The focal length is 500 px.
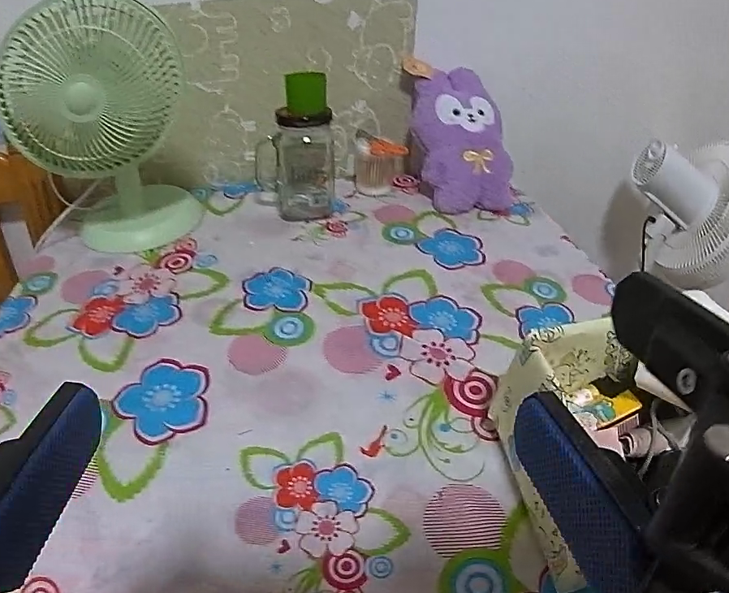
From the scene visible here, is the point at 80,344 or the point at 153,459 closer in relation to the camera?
the point at 153,459

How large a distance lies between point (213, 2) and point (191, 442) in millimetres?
564

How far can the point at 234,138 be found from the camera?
0.698 m

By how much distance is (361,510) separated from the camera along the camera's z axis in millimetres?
315

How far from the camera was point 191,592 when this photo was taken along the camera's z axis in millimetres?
255

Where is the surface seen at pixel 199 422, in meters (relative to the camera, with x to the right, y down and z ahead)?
(-0.126, 0.100, 0.368)

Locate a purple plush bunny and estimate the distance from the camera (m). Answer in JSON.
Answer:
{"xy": [463, 145], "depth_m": 0.649}

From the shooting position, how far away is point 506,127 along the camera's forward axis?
30.72 inches

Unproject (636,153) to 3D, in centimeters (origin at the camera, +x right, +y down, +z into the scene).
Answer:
(55.4, -26.6, 86.8)

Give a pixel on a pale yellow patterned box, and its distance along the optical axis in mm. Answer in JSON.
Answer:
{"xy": [544, 368], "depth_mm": 291}

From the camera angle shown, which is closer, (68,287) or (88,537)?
(88,537)

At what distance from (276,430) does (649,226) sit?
739 mm

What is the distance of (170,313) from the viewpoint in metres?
0.475

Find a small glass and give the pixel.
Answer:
(375, 169)

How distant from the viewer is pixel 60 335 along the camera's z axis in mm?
433

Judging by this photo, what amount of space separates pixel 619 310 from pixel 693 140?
1.067 metres

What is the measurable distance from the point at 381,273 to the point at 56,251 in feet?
1.366

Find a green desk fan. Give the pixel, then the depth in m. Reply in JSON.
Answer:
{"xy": [93, 108], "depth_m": 0.417}

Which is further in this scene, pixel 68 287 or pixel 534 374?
pixel 68 287

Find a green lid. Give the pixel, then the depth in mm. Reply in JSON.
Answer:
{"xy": [305, 93], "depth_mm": 560}

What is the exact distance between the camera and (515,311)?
1.637 ft

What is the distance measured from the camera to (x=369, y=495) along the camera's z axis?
0.325 m
